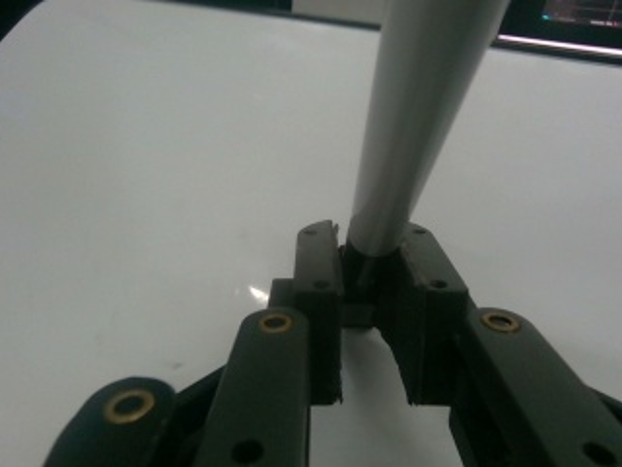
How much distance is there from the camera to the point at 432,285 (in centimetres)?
7.6

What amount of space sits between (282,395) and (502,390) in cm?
2.9

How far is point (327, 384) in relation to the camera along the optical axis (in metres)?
0.078

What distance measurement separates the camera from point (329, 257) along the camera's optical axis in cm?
9.1

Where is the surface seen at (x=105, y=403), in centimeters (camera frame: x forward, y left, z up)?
(5.7, 2.7, -2.3)

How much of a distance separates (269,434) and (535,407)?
0.108 feet

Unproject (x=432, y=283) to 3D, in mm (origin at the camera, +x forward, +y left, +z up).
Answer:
(77, -22, -9)

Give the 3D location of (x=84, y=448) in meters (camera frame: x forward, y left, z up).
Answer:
(0.051, 0.027, -0.026)

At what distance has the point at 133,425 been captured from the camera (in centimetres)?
5.3

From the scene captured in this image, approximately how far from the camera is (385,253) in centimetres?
9.3

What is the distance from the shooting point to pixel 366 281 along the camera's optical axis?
0.099 meters

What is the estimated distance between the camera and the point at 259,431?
0.049 m

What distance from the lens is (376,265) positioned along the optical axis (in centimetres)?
9.5

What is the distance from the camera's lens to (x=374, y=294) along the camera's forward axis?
0.338 ft
